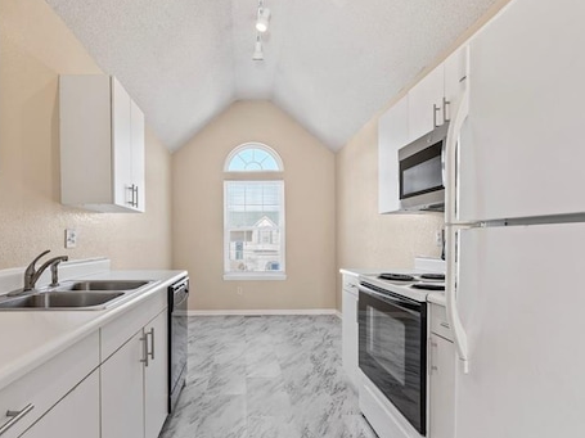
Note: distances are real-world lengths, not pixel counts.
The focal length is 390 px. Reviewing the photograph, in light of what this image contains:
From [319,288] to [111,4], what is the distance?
181 inches

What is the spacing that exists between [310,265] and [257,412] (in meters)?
3.54

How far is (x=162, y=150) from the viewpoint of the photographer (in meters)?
5.23

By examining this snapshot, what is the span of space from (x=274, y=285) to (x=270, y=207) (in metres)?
1.21

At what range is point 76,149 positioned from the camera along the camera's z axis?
2298 mm

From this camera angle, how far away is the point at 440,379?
5.52ft

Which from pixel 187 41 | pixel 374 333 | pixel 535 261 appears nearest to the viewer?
pixel 535 261

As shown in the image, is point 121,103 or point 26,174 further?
point 121,103

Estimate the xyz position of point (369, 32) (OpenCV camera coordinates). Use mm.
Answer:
(591, -1469, 3271)

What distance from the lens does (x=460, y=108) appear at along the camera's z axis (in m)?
1.20

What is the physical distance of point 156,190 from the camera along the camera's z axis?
4854 mm

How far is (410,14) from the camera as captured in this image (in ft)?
9.60

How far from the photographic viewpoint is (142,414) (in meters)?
1.72

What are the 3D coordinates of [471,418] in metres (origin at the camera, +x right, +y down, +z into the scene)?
(0.49, 0.56, 1.14)

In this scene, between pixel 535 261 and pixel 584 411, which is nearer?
pixel 584 411

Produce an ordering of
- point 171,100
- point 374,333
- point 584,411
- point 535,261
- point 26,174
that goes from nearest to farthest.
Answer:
point 584,411 → point 535,261 → point 26,174 → point 374,333 → point 171,100

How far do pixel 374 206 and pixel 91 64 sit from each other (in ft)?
10.0

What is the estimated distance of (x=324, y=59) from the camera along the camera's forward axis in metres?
3.99

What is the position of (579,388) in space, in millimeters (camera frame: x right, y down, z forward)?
(532, 320, 784)

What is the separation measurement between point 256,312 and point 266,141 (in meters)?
2.62

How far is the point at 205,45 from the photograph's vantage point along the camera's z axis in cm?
382

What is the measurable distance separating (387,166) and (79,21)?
2307 mm

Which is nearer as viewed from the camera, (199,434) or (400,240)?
(199,434)
